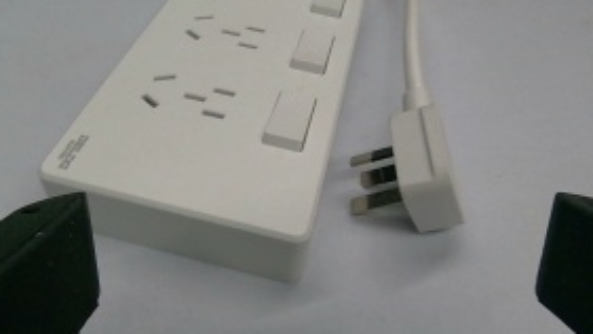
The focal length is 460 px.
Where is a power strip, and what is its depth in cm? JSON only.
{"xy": [193, 149], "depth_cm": 15.0}
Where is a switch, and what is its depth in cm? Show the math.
Position in the image: (294, 106)
Endpoints: (273, 115), (308, 125)
Size in pixels = √((308 - 273)² + (125 - 115)²) = 36 px
True size ≈ 1.2 cm
Depth = focal length · true size / size in pixels = 460 · 1.2 / 36 = 15.3 cm
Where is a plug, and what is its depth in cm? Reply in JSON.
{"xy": [412, 178], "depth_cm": 14.4}
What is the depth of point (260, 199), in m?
0.139
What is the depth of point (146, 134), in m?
0.152
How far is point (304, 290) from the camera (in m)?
0.149
